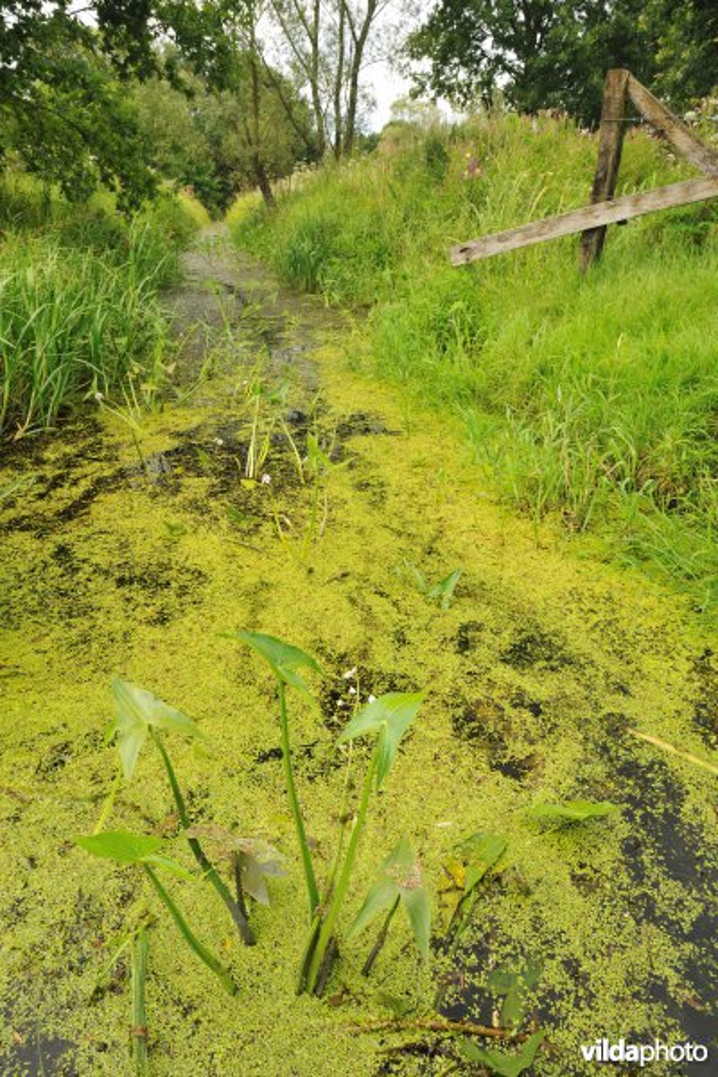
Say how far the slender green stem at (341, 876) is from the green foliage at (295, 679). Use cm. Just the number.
26.0

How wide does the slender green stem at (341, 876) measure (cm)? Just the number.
1.4

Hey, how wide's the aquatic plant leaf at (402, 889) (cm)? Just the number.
7.5

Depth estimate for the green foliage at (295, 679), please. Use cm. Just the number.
100.3

